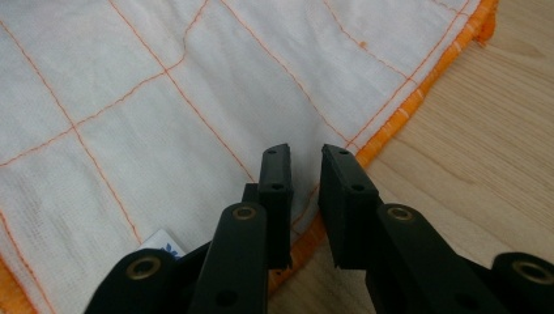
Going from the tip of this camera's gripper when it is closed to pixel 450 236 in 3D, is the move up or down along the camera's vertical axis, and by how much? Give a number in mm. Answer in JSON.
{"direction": "down", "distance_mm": 22}

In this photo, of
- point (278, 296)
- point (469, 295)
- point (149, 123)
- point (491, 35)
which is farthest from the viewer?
point (491, 35)

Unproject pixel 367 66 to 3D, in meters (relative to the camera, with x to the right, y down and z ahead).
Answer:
(0.046, -0.046, 0.141)

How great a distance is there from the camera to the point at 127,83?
0.129 metres

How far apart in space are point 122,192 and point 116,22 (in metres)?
0.091

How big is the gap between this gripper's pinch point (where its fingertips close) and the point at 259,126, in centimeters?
3.0

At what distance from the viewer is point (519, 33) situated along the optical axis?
15.7cm

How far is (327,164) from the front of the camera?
0.290 feet

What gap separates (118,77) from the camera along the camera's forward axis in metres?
0.130

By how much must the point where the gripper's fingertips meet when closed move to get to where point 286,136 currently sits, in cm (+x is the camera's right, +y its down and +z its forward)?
(-0.4, -1.7, 1.0)

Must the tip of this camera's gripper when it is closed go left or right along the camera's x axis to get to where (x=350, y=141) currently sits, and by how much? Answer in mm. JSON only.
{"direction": "right", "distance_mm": 24}

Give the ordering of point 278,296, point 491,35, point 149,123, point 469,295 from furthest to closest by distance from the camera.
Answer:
point 491,35 > point 149,123 > point 278,296 > point 469,295

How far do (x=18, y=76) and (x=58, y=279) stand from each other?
0.307ft

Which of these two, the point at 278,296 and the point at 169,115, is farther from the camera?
the point at 169,115

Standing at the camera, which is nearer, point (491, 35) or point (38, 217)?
point (38, 217)

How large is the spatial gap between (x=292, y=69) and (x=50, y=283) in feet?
0.416

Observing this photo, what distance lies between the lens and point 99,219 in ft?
0.346

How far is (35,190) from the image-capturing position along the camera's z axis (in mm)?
108

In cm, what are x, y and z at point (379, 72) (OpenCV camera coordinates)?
(5.1, -4.2, 14.0)

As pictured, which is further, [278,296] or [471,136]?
[471,136]

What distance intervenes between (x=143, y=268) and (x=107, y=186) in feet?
0.216

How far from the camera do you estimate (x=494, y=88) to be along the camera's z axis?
141 millimetres

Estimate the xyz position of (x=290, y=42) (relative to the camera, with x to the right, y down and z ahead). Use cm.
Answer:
(0.8, -5.8, 14.4)

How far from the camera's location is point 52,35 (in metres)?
0.138

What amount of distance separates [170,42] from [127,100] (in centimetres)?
3.7

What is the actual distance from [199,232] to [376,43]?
12.6 cm

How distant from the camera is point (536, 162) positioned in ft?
0.412
